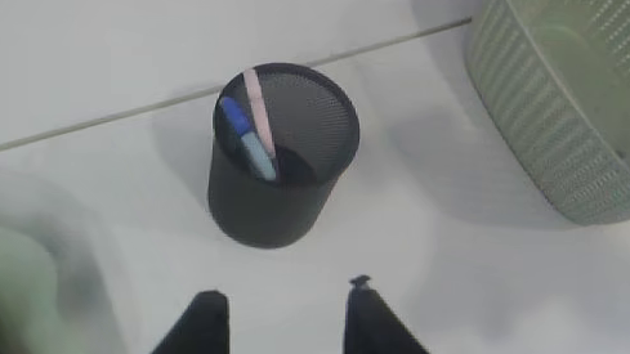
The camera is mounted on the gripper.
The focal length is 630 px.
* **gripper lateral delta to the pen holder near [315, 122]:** Right by 2 cm
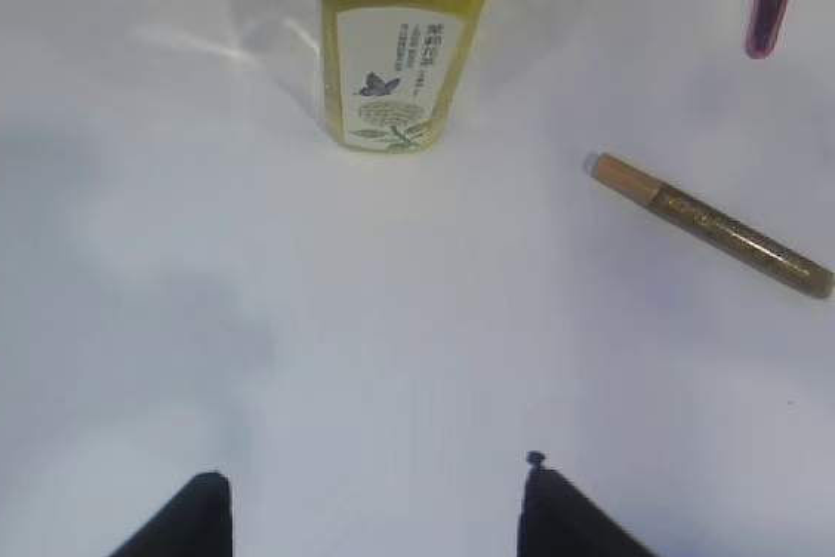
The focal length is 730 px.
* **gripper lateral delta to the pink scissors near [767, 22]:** Right by 21 cm
